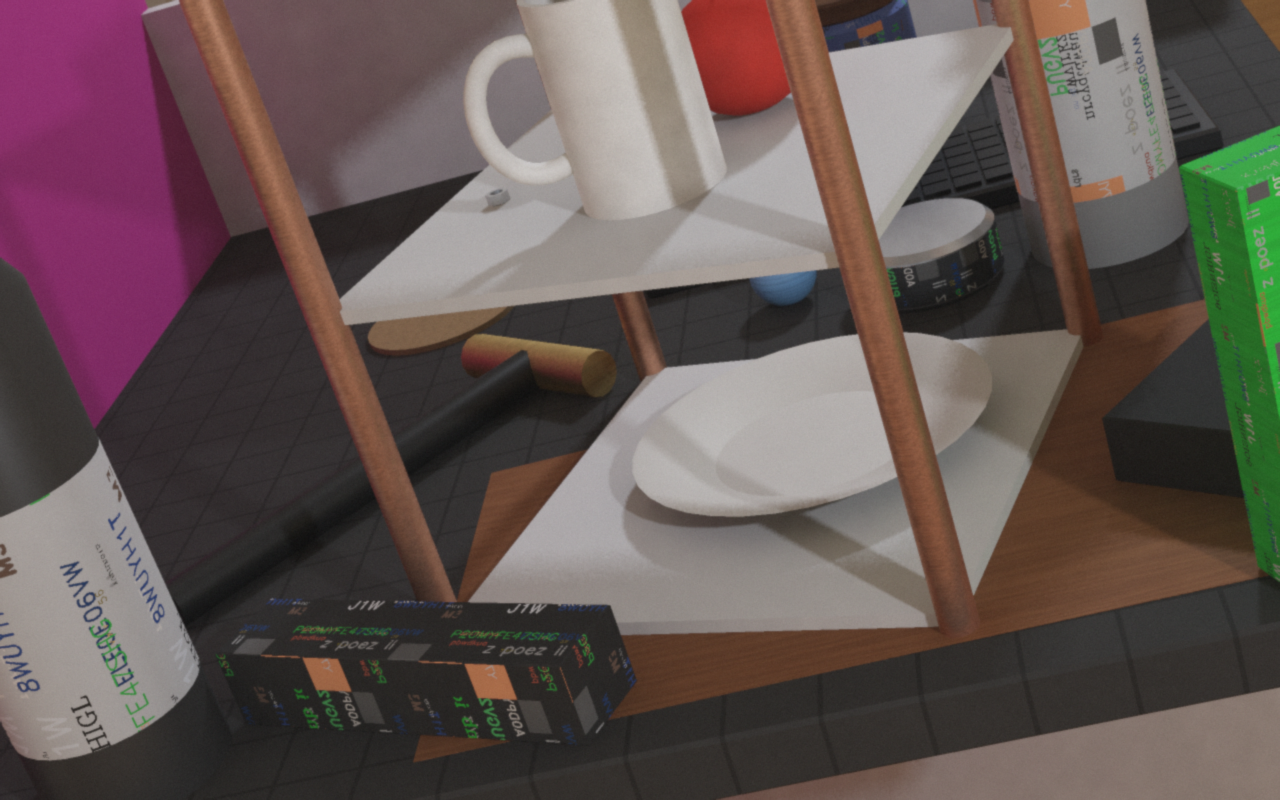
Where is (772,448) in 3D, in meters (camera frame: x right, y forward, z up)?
(0.066, 1.002, -0.024)

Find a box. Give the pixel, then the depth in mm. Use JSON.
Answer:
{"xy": [431, 668], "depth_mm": 852}

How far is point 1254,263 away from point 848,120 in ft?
0.790

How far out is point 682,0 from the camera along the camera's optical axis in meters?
1.559

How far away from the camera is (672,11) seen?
0.852m

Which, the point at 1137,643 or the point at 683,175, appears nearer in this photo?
the point at 1137,643

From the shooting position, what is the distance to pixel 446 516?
1069 mm

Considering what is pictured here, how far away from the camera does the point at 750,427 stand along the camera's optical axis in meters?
1.031

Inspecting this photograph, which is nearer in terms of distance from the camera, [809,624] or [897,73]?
[809,624]

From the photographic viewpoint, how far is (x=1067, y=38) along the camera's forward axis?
1.052 meters

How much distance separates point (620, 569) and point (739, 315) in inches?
11.49

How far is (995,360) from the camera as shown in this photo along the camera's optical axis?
40.40 inches

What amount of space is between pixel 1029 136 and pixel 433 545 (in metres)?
0.348

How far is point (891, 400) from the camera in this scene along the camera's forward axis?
0.779 m

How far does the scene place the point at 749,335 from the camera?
1.166 meters

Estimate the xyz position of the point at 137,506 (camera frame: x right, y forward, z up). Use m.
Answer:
(-0.300, 1.208, -0.064)

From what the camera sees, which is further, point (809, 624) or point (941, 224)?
point (941, 224)

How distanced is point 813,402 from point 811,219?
0.796 feet

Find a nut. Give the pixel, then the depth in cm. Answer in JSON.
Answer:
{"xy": [497, 197], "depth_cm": 94.2}
